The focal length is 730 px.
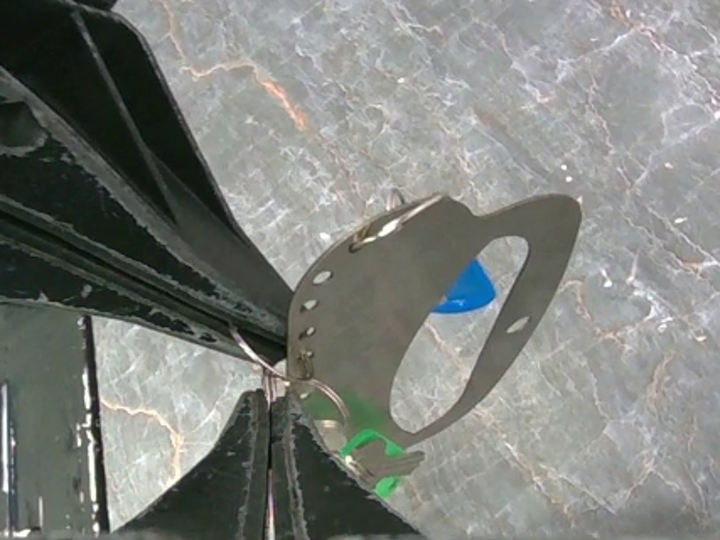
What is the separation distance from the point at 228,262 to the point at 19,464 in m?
0.346

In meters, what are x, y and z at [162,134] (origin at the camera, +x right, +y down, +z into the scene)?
(-0.043, -0.030, 0.158)

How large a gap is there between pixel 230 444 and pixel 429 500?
0.246 m

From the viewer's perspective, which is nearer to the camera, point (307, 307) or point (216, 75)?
point (307, 307)

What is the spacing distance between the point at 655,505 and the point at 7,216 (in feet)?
0.936

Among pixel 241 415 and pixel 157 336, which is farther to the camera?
pixel 157 336

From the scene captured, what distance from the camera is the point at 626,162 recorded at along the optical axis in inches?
14.89

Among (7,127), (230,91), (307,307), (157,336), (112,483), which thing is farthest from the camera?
(230,91)

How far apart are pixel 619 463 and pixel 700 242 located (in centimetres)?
10.8

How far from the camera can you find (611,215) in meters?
0.369

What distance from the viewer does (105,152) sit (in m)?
0.139

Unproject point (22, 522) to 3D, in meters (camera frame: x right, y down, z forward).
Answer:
(-0.198, 0.148, 0.400)

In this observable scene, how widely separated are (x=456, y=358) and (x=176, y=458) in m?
0.161

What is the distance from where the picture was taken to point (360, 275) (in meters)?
0.148

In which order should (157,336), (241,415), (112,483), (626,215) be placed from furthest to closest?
(157,336) → (112,483) → (626,215) → (241,415)

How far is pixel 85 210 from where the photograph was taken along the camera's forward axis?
116 mm

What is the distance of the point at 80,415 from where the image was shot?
419 mm

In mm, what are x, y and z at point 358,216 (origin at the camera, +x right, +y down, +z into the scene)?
(-2, -29, 416)

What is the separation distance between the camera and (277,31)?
0.499m

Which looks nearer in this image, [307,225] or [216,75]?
[307,225]

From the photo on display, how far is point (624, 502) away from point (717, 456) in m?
0.041

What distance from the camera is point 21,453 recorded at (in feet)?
1.379

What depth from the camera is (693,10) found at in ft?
1.319
